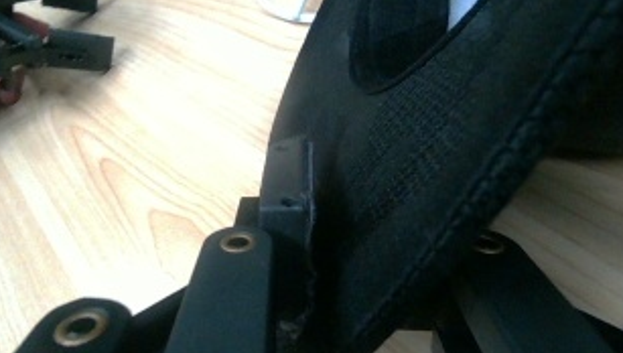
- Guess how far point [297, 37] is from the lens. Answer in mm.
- That's 240 mm.
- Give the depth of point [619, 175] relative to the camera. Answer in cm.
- Somewhere near 14.9 cm.
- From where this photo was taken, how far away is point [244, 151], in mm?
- It's roughly 208 mm from the lens.
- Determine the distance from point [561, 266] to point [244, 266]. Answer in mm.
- Estimated: 116 mm.
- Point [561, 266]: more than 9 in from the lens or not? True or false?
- False
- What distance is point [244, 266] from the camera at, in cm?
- Estimated at 6.6 cm.
